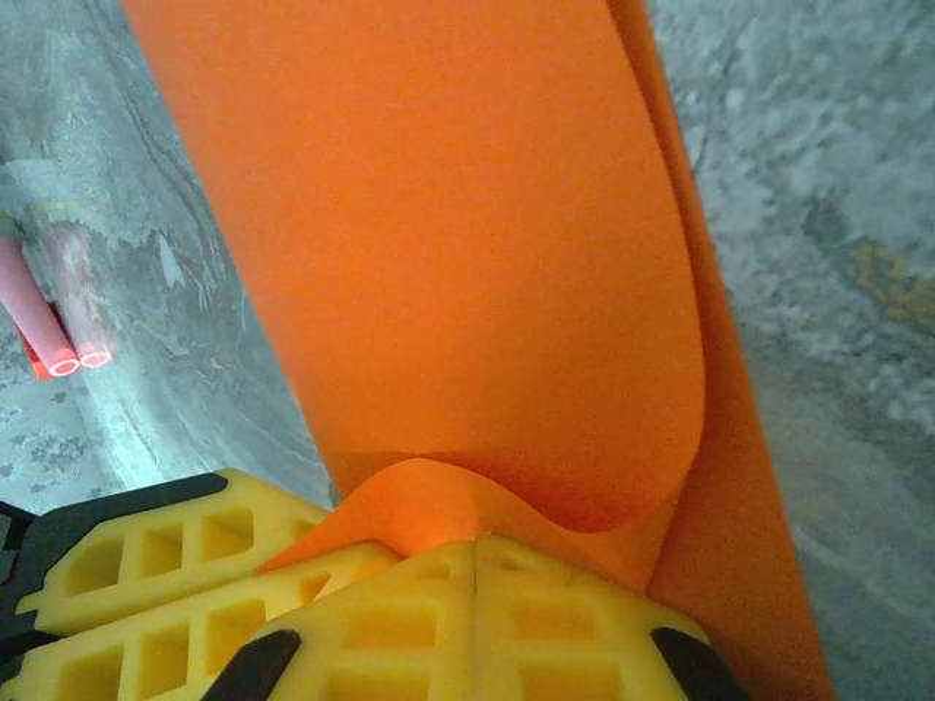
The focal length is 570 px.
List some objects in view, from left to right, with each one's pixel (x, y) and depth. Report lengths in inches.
1. pink plastic tube: [19, 292], 18.6 in
2. pink plastic tube: [65, 247], 13.7 in

